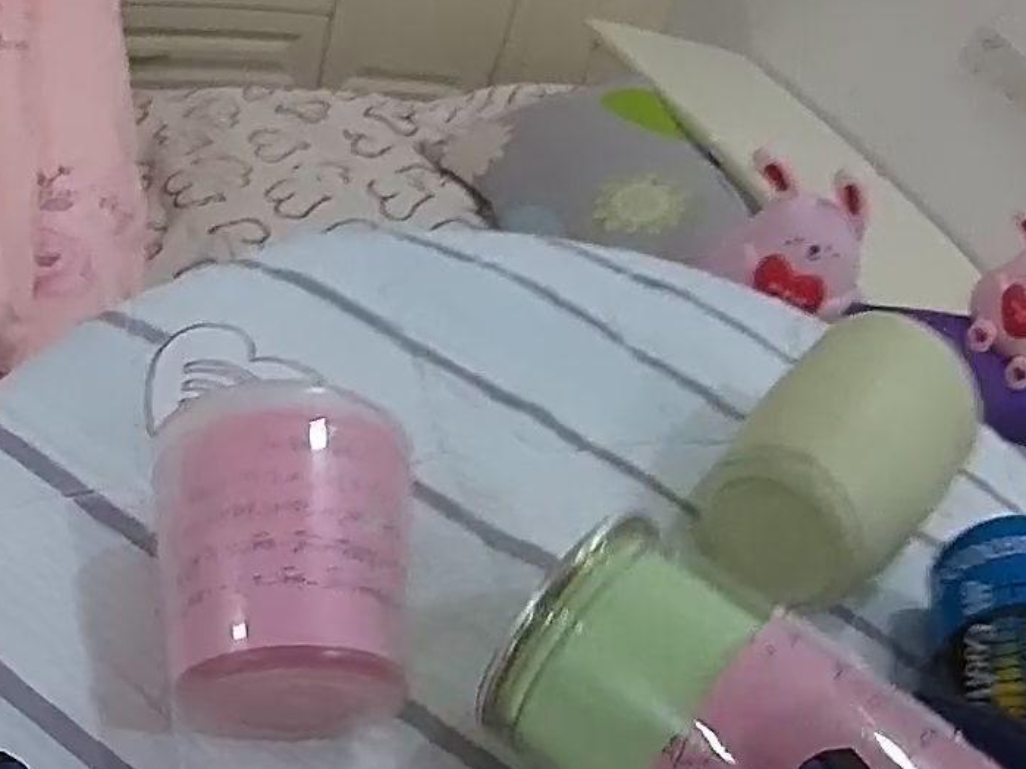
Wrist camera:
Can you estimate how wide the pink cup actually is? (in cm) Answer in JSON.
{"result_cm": 5.7}
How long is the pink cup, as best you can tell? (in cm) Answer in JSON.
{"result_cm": 8.5}
